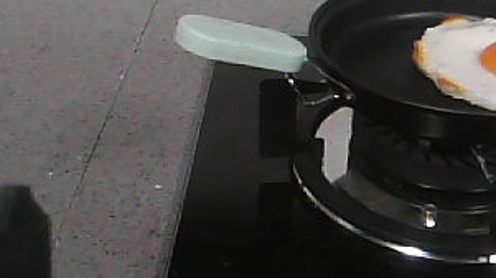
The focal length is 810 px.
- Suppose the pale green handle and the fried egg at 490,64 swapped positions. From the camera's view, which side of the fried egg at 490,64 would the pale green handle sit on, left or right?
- right
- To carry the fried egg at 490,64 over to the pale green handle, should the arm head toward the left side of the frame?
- yes
